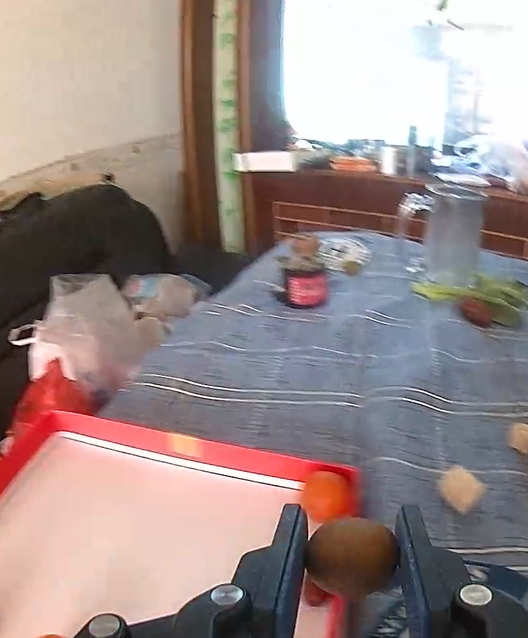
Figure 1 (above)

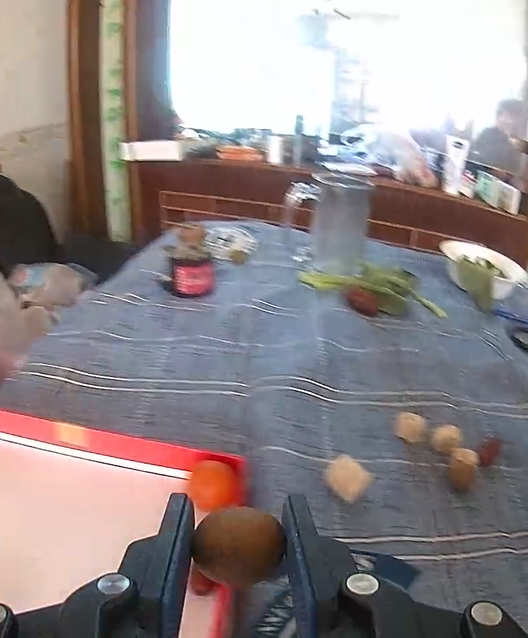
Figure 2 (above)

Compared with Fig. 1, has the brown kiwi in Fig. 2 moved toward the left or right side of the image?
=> left
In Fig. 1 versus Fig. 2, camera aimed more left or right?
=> left
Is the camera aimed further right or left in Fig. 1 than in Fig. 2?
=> left
